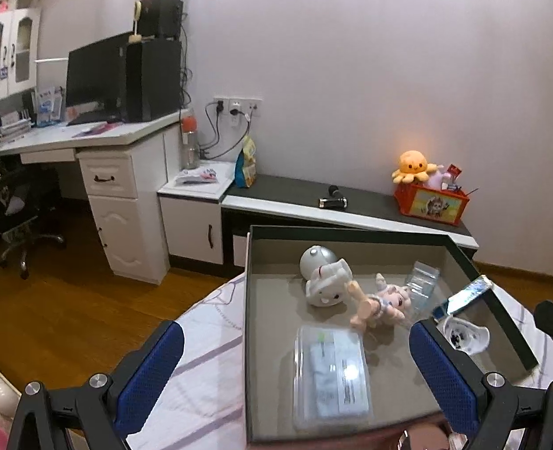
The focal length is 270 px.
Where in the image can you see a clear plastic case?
(331, 379)

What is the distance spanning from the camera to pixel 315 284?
0.896ft

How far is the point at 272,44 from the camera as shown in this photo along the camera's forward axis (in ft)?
3.529

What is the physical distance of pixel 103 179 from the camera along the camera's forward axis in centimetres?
93.7

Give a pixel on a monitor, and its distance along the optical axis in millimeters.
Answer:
(96,80), 1088 millimeters

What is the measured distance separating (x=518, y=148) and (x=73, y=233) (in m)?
2.813

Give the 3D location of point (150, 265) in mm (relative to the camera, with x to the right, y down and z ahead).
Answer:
(-582, 176, 1162)

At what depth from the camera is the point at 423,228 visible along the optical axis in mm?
1083

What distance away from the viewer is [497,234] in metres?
1.322

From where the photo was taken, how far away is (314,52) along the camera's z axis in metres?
1.069

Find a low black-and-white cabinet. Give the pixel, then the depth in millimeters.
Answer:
(345,213), 1121 millimeters

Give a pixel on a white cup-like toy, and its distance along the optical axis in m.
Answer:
(467, 335), 0.207 m

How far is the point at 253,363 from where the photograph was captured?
22.3 cm

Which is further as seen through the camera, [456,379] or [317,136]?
[317,136]

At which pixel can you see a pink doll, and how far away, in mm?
[383, 303], 223 mm

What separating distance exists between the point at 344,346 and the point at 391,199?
123.4cm

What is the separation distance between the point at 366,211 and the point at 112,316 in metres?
1.241

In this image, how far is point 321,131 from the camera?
1258 mm

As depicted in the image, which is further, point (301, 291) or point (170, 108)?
point (170, 108)

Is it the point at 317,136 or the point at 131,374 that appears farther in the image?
the point at 317,136

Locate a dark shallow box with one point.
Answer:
(252,329)

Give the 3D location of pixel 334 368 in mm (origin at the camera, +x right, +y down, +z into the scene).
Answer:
(45, 113, 191)

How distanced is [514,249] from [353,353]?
6.307 feet
